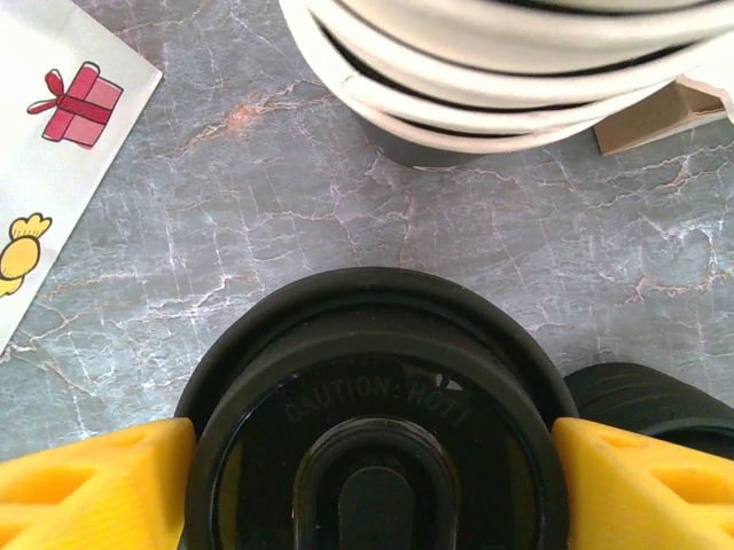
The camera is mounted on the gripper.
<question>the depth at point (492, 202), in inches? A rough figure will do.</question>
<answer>About 8 in.</answer>
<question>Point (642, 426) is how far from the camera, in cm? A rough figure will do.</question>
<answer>About 15 cm.</answer>
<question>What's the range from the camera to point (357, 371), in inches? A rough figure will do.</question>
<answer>About 3 in.</answer>
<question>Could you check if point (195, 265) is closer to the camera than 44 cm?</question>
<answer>Yes.</answer>
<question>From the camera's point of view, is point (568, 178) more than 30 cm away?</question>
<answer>No.</answer>
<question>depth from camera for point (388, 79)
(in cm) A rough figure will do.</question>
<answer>About 7 cm.</answer>
